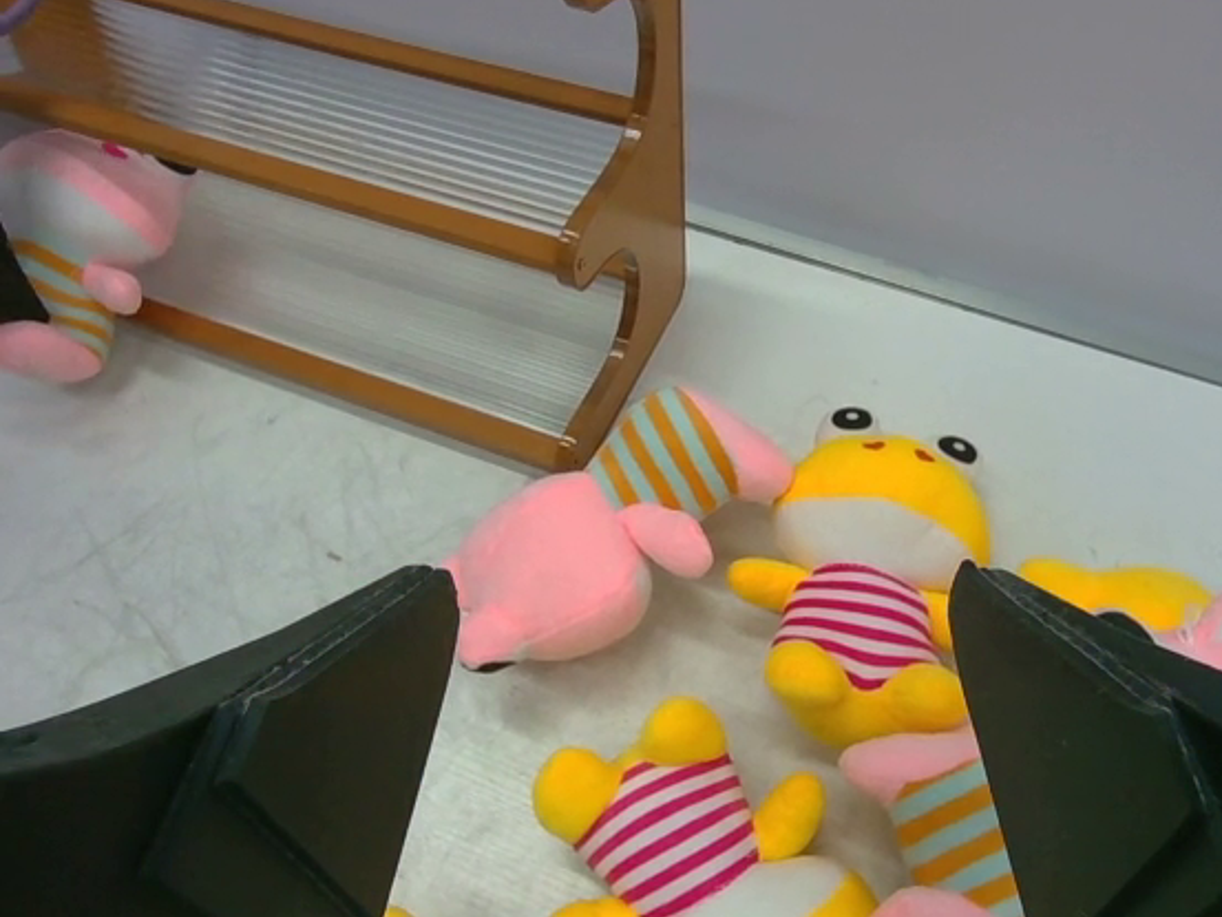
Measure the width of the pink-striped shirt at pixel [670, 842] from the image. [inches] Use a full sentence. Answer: The physical width of the pink-striped shirt at pixel [670, 842] comes out to 2.9 inches.
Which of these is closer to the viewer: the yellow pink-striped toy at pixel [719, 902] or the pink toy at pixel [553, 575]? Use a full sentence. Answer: Between the yellow pink-striped toy at pixel [719, 902] and the pink toy at pixel [553, 575], the one more in the foreground is the yellow pink-striped toy.
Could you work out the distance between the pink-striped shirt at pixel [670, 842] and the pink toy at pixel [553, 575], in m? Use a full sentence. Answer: The actual distance between the pink-striped shirt at pixel [670, 842] and the pink toy at pixel [553, 575] is close to 0.137 metres.
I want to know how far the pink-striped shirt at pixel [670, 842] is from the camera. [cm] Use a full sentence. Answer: From where the picture was taken, the pink-striped shirt at pixel [670, 842] is about 38.0 centimetres away.
